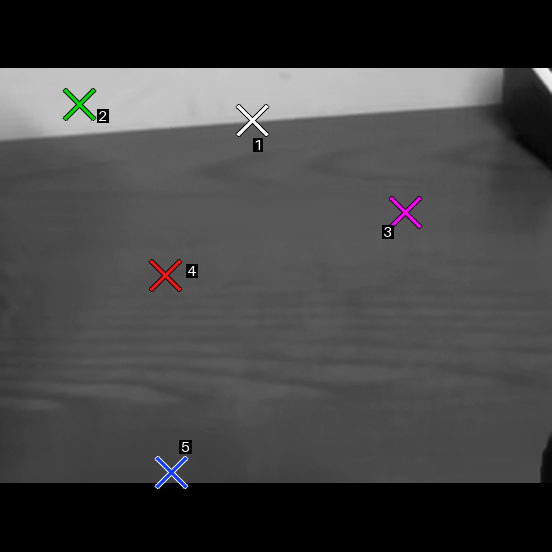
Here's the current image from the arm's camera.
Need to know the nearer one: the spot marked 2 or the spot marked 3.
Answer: The spot marked 3.
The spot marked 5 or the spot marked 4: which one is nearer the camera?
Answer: The spot marked 5.
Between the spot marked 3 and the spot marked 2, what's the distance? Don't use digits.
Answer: Three hundred twenty-nine millimetres.
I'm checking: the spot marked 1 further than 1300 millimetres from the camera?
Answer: No.
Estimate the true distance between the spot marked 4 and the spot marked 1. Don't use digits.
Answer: Two hundred sixty millimetres.
